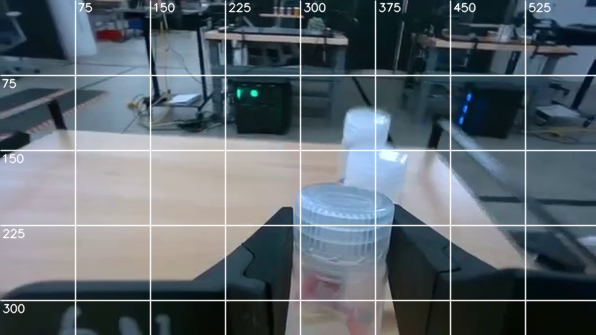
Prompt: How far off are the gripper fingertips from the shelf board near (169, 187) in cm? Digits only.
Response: 18.2

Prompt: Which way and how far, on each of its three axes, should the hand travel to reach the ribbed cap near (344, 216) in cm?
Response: right 0.2, up 1.3, back 1.8

